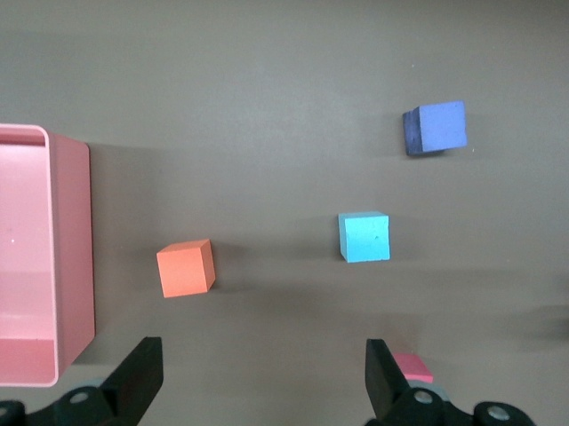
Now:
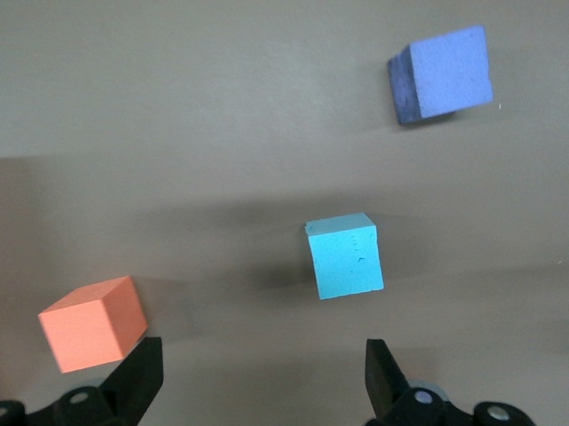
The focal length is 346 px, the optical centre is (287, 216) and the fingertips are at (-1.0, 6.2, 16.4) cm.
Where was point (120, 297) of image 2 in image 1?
[206, 251]
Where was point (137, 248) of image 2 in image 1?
[218, 219]
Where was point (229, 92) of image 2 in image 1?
[298, 121]
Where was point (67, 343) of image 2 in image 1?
[171, 276]
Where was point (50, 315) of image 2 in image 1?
[163, 255]
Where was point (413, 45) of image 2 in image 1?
[421, 107]
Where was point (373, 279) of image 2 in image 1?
[383, 251]
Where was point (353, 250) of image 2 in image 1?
[372, 230]
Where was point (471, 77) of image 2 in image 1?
[454, 130]
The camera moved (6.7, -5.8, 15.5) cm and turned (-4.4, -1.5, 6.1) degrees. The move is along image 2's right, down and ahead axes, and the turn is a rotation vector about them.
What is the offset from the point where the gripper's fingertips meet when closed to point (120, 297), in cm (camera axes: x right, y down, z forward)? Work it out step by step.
Match in image 1: (206, 251)
Lens distortion: small
With the camera's turn undone = (206, 251) rotated by (4.4, 1.5, -6.1) degrees = (219, 232)
Parallax in x = 219 - 120 = 99 px
Pixels from centre = 219 - 287 = -68 px
Depth = (focal length × move right - pixels from centre × move ahead) / parallax = (346 × 6.7 - (-68) × 15.5) / 99 = (2318.2 - (-1054)) / 99 = 3372.2 / 99 = 34.1 cm
Right of the camera ≈ -16.6 cm
Down from the camera ≈ 8.0 cm
Offset = (right, down, depth) - fingertips = (-16.6, 8.0, 34.1) - (-1.0, 6.2, 16.4) = (-15.6, 1.8, 17.7) cm
Would closing now pinch that exact spot? no
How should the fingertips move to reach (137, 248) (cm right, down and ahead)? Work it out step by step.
Match in image 1: (218, 219)
Lens distortion: small
With the camera's turn undone = (218, 219) rotated by (4.4, 1.5, -6.1) degrees = (227, 199)
Parallax in x = 227 - 137 = 90 px
Pixels from centre = 227 - 287 = -60 px
Depth = (focal length × move right - pixels from centre × move ahead) / parallax = (346 × 6.7 - (-60) × 15.5) / 90 = (2318.2 - (-930)) / 90 = 3248.2 / 90 = 36.1 cm
Right of the camera ≈ -15.8 cm
Down from the camera ≈ 3.3 cm
Offset = (right, down, depth) - fingertips = (-15.8, 3.3, 36.1) - (-1.0, 6.2, 16.4) = (-14.8, -2.9, 19.7) cm
Would closing now pinch that exact spot? no
